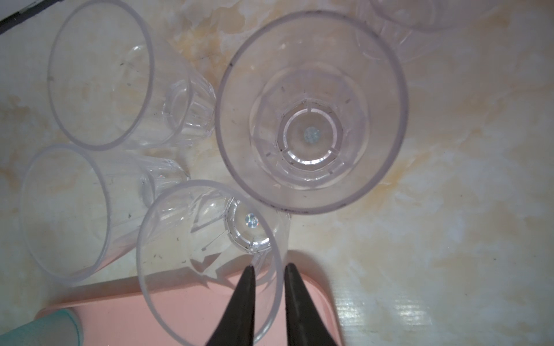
> Give the depth of the surface at (467,123) relative to the camera. A rough figure will do. Tell me briefly.
Somewhere near 143 millimetres.
> Please report the distance between the lens and the surface at (473,34). A rough figure will do. Tell me briefly.
It's roughly 141 millimetres from the lens.
> Depth of the surface at (39,224) from the viewer? A rough figure will do. Tell me briefly.
The depth is 263 millimetres.
> depth of the surface at (60,191)
A rough figure will do. Tell me briefly.
251 millimetres.
> From this vantage point, how far off is the surface at (391,244)? A rough figure will do. Tell me briefly.
Approximately 157 millimetres.
> Is the separation between the surface at (54,223) and the camera under 100 millimetres? Return a boolean.
false
